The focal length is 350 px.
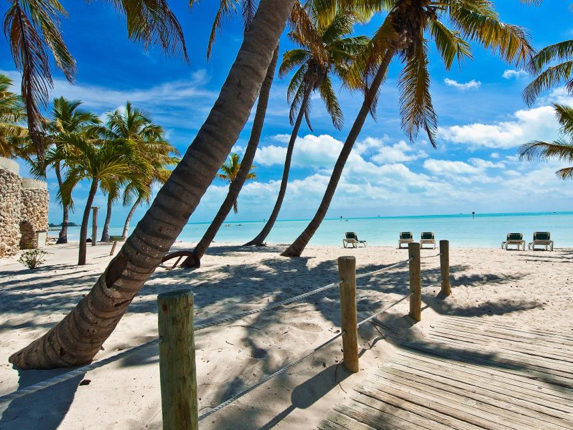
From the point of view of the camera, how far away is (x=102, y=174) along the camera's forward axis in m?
9.70

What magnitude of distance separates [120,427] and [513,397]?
294 cm

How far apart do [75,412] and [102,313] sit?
627mm

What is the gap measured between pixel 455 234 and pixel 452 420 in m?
33.1

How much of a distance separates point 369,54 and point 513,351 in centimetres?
816

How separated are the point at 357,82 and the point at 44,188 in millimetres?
16796

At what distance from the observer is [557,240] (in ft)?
79.1

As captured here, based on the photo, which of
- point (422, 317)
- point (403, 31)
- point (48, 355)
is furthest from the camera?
point (403, 31)

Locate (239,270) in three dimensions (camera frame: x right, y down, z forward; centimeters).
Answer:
(-104, 122, 799)

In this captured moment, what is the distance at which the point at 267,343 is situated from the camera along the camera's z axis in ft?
11.8

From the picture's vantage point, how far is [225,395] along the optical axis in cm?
278

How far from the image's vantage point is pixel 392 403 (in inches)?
113

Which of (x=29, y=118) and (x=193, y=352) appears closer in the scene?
(x=193, y=352)

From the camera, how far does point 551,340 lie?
3.88 metres

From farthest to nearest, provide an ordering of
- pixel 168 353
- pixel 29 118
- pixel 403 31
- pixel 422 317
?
pixel 403 31 > pixel 29 118 > pixel 422 317 > pixel 168 353

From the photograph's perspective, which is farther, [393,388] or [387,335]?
[387,335]

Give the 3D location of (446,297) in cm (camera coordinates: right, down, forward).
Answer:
(265, 137, 578)

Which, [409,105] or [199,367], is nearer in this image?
[199,367]

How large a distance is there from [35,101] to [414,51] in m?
8.34

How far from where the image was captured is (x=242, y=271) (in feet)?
25.7

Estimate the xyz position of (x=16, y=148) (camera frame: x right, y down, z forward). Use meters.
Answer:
(-15.49, -3.85, 21.04)

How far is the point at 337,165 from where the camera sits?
9793 millimetres

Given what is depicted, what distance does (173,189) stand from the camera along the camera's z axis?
2.54 meters
